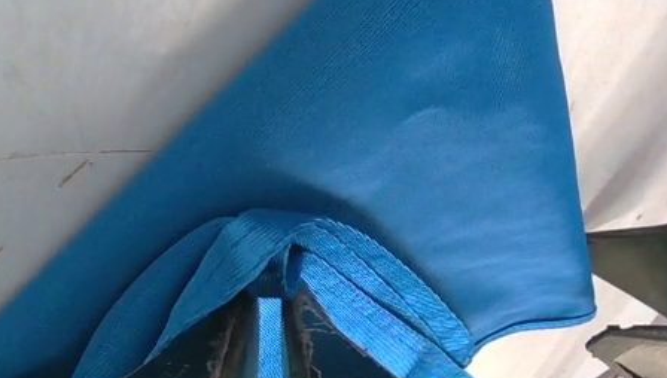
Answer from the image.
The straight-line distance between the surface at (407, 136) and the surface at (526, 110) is 4.1 centimetres.
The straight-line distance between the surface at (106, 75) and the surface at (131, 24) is 0.9 centimetres.
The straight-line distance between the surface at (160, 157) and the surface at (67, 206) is 1.8 centimetres.
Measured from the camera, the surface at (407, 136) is 15.3 centimetres away.
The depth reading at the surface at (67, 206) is 10.5 centimetres.
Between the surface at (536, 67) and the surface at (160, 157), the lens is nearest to the surface at (160, 157).
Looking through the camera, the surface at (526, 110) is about 17.5 centimetres away.
